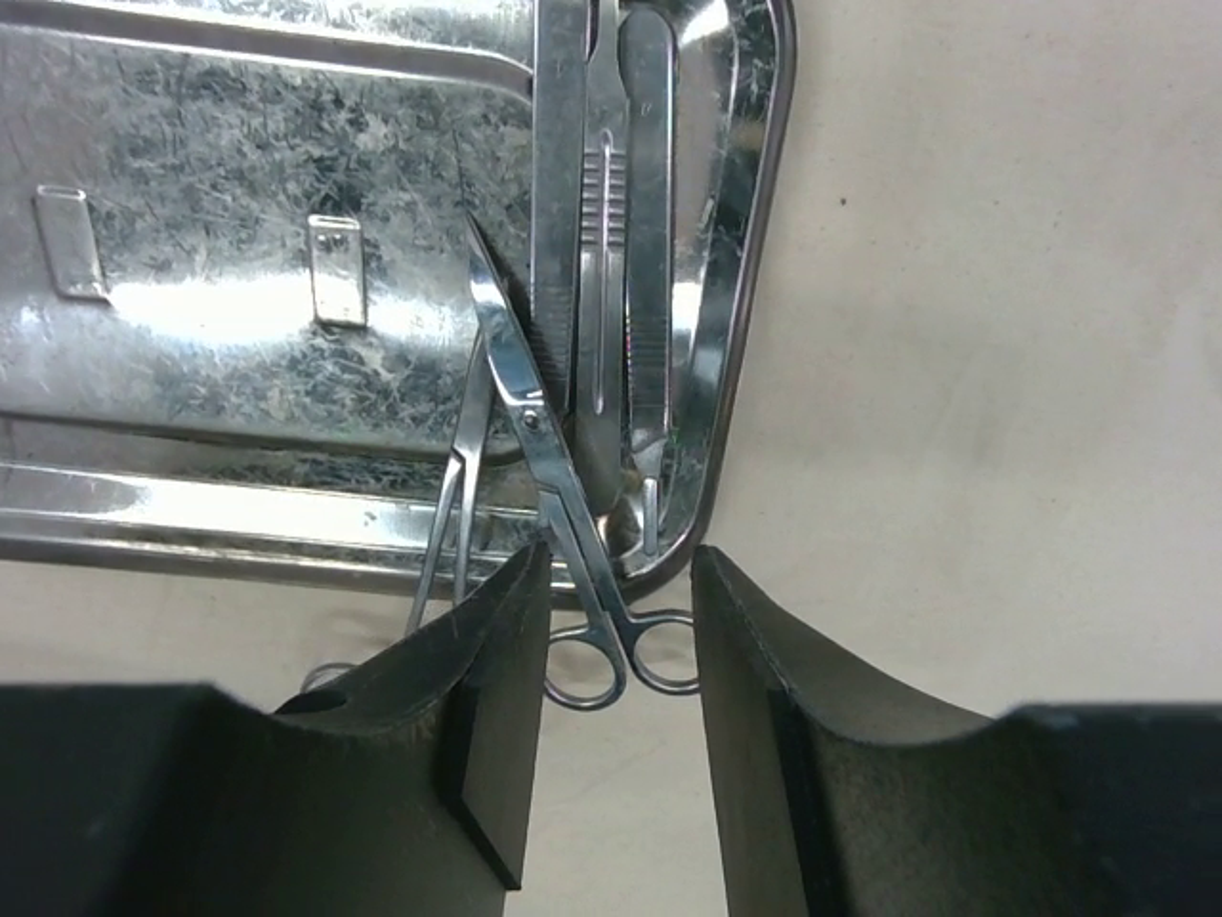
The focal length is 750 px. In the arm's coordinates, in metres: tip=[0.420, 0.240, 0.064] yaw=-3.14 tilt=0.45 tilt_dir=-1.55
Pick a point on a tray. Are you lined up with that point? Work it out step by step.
Tray: pixel (239, 180)
Going straight down, the gripper lands at: (623, 462)
Gap right in the picture ≈ -0.084 m
Gap up in the picture ≈ 0.069 m
Picture right, in the arm's axes = (cos(yaw), sin(yaw)) = (cos(-3.14), sin(-3.14)) = (-1.000, -0.002)
Picture up, in the arm's axes = (-sin(yaw), cos(yaw)) = (0.002, -1.000)
Move = gap right × picture right + gap up × picture up = -0.084 × (-1.000, -0.002) + 0.069 × (0.002, -1.000) = (0.084, -0.069) m
Goal = tip + move = (0.420, 0.240) + (0.084, -0.069) = (0.504, 0.171) m
Length of the move = √(0.084² + (-0.069)²) = 0.109 m
Lined up (within 0.02 m)? 0.109 ≥ 0.02, so no
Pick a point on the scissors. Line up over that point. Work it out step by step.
Scissors: pixel (503, 358)
Going straight down, the gripper lands at: (623, 462)
Gap right in the picture ≈ -0.029 m
Gap up in the picture ≈ 0.028 m
Picture right, in the arm's axes = (cos(yaw), sin(yaw)) = (cos(-3.14), sin(-3.14)) = (-1.000, -0.002)
Picture up, in the arm's axes = (-sin(yaw), cos(yaw)) = (0.002, -1.000)
Move = gap right × picture right + gap up × picture up = -0.029 × (-1.000, -0.002) + 0.028 × (0.002, -1.000) = (0.029, -0.028) m
Goal = tip + move = (0.420, 0.240) + (0.029, -0.028) = (0.449, 0.212) m
Length of the move = √(0.029² + (-0.028)²) = 0.040 m
Lined up before moving (within 0.02 m)? 0.040 ≥ 0.02, so no
